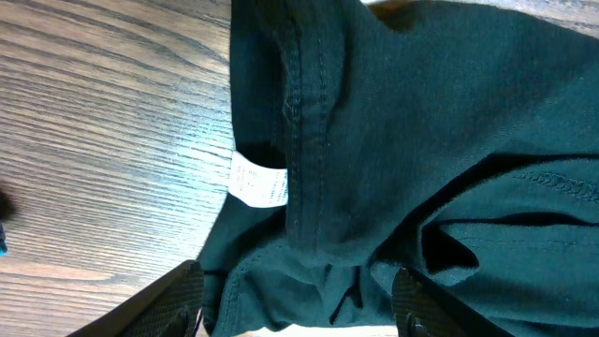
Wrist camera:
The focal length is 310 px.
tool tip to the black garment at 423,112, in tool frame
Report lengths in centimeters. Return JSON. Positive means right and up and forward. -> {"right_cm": 5, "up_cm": 4, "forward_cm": 4}
